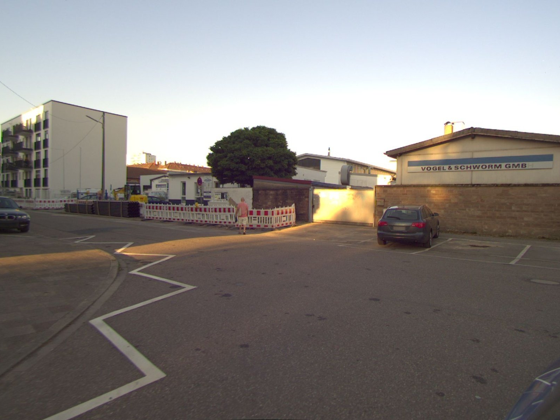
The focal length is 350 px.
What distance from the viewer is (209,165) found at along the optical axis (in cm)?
2849

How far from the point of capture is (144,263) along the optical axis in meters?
8.05

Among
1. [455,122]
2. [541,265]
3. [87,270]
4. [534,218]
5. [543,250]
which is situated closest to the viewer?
[87,270]

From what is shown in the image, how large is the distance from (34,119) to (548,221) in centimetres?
6705

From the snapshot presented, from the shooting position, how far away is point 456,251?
1143cm

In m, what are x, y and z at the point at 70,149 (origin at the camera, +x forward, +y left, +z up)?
(52.86, 32.70, 9.06)

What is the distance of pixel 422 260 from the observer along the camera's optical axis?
29.6 feet

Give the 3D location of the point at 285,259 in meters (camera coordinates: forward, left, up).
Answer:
(8.76, -0.13, -1.19)

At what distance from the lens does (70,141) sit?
173ft

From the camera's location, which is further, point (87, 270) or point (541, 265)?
point (541, 265)

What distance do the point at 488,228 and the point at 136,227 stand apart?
53.3 feet

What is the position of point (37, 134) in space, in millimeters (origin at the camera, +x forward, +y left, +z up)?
(54780, 39328, 11690)

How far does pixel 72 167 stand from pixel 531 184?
57.8 metres

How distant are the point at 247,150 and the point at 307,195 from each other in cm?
621

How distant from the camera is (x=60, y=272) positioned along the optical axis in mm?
6526

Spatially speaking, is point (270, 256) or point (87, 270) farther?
point (270, 256)

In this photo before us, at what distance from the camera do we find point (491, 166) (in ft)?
53.4

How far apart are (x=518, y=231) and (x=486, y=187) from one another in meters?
2.20

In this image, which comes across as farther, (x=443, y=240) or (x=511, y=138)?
(x=511, y=138)

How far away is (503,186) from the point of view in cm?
1570

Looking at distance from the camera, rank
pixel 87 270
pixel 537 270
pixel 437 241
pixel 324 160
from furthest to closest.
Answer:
pixel 324 160 → pixel 437 241 → pixel 537 270 → pixel 87 270

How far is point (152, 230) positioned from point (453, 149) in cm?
1477

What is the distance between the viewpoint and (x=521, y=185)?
15.3 meters
